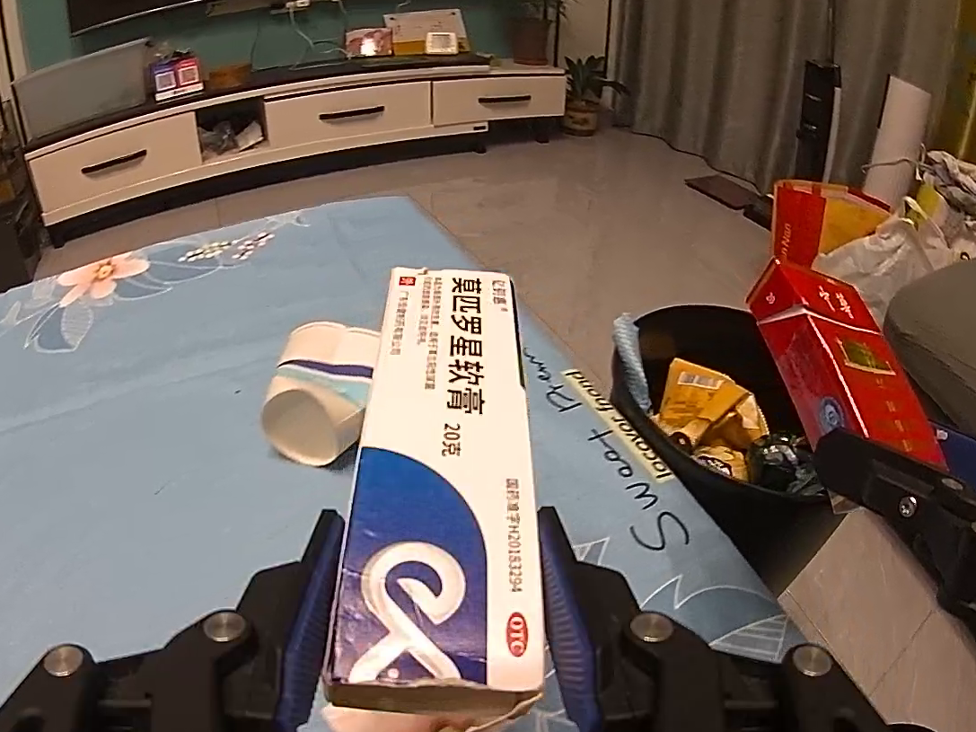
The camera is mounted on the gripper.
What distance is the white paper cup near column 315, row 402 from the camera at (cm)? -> around 28.8 centimetres
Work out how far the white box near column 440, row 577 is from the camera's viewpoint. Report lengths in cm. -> around 10.4 centimetres
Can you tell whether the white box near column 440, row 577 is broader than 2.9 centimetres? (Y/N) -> Y
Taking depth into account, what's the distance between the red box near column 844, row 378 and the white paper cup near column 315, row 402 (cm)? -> around 24.3 centimetres
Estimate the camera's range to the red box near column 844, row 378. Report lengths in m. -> around 0.139 metres
